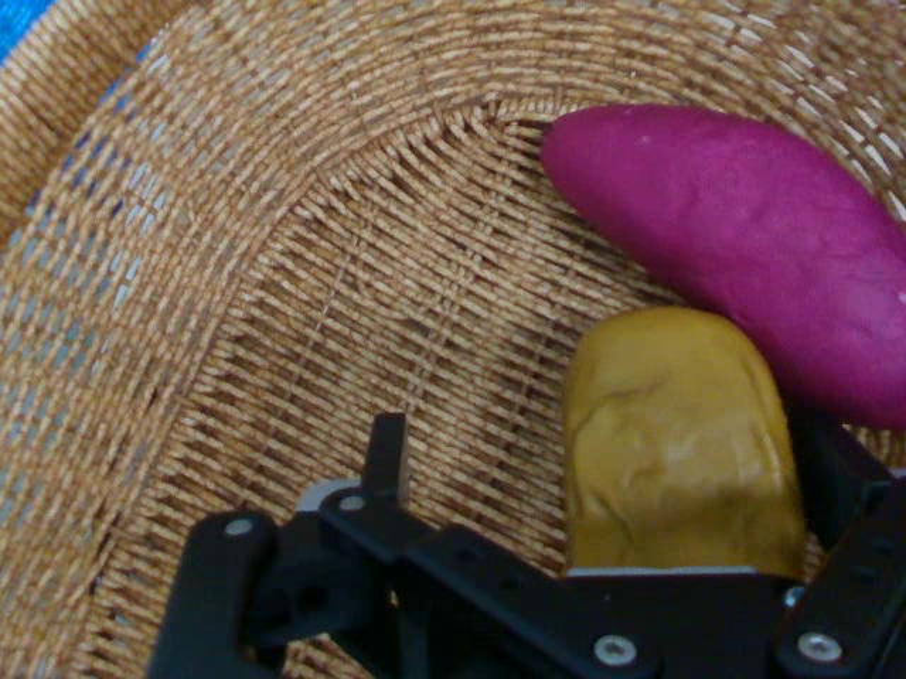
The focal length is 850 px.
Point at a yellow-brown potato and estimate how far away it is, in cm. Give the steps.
Pixel: (680, 440)
Endpoints: (565, 443), (790, 443)
Apparent size = 790 - 565 = 225 px
True size ≈ 4.4 cm
Distance from the camera = focal length × true size / apparent size = 850 × 4.4 / 225 = 16.6 cm
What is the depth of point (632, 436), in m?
0.174
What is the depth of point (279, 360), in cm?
24.8
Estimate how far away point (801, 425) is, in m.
0.174
